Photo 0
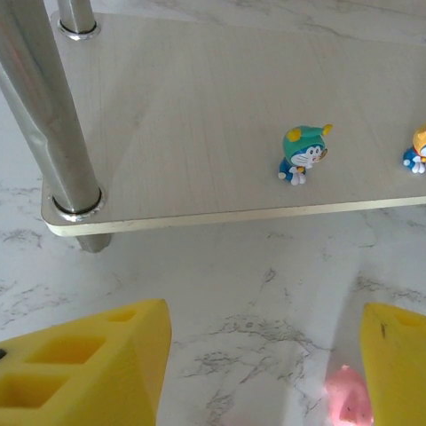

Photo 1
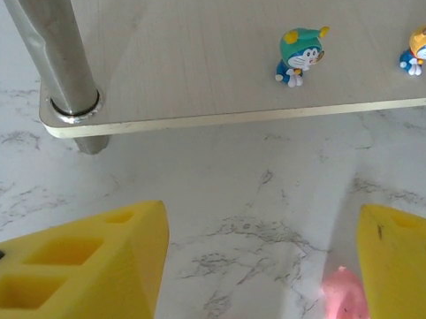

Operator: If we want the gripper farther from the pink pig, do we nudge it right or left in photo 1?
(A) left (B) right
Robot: (A) left
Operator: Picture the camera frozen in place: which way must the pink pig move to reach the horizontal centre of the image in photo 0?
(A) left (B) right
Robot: (A) left
